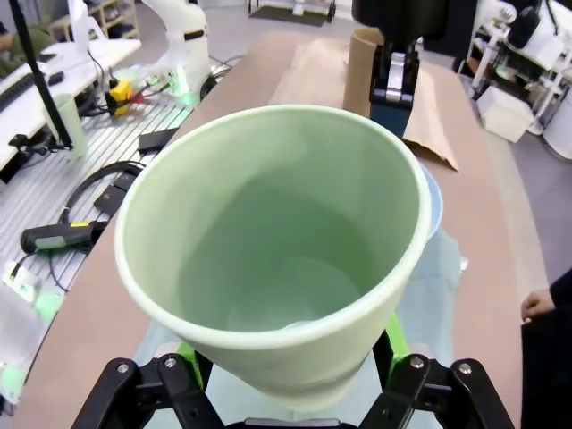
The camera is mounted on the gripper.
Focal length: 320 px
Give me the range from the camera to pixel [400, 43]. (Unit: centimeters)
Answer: Maybe 18.1 centimeters.
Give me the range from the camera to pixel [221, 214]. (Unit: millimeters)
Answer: Roughly 128 millimeters from the viewpoint.
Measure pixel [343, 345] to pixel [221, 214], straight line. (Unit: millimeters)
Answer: ~77 millimeters
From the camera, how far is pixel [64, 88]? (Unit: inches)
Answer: About 31.2 inches.
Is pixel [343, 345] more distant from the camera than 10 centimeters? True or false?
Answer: False.
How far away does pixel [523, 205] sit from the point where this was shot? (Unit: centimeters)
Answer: It's roughly 174.0 centimeters from the lens.
